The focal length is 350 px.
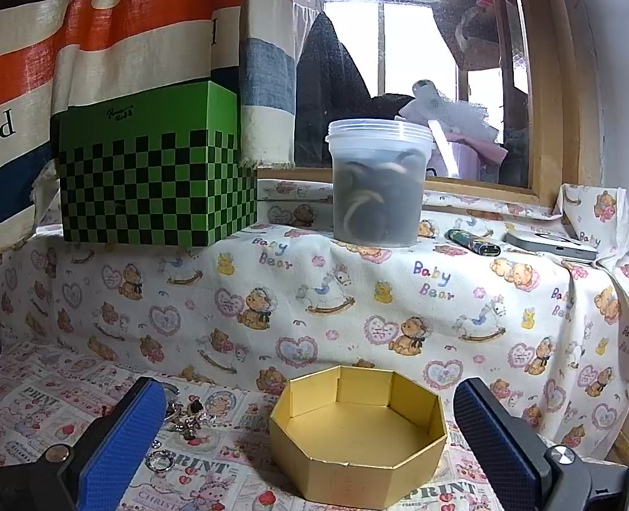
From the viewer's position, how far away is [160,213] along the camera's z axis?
0.863ft

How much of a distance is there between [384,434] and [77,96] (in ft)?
1.636

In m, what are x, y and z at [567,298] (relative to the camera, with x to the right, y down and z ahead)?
(0.224, 0.034, 0.245)

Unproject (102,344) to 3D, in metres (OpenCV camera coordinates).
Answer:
(-0.238, 0.095, 0.326)

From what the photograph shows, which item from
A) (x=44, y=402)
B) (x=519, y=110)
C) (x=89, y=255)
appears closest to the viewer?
(x=44, y=402)

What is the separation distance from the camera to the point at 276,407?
22.8cm

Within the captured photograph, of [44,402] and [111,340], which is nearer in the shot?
[44,402]

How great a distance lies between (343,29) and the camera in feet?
1.555

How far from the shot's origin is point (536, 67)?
0.350 metres

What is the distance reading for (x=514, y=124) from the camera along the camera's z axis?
0.420 metres

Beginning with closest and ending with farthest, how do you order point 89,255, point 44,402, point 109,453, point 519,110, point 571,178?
1. point 109,453
2. point 44,402
3. point 89,255
4. point 571,178
5. point 519,110

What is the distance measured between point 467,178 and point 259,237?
1.032 ft

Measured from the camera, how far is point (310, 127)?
1.694 ft

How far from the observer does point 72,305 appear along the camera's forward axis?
1.065 feet

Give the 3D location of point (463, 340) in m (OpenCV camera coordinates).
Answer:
(0.126, 0.070, 0.267)

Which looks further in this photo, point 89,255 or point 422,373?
point 89,255

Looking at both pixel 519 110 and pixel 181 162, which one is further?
pixel 519 110

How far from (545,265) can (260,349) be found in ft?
0.857

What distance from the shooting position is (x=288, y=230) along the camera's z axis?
1.063 ft

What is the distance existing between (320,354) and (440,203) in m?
0.207

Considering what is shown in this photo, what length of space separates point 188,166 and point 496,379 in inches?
12.54

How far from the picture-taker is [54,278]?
1.057ft

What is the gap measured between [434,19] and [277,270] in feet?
1.560
